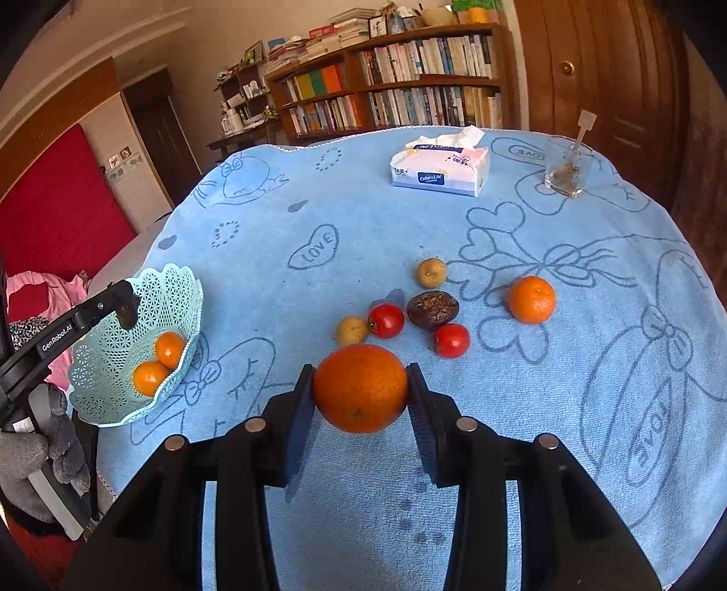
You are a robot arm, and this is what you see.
How much farther into the scene does the blue towel-covered table @ (500, 409) lie than the round orange citrus fruit @ (361, 394)? Just about 6.3 cm.
Need to know if point (457, 115) is further from the camera than point (315, 323). yes
Nearer to camera: point (399, 299), or point (154, 175)? Should be point (399, 299).
From the camera, how far is point (304, 191)? It's 44.2 cm away.
Camera-to-point (568, 136) range? Roughly 84.9 cm.
If I'm looking through this camera, how far away is point (311, 438)? About 17.6 cm.
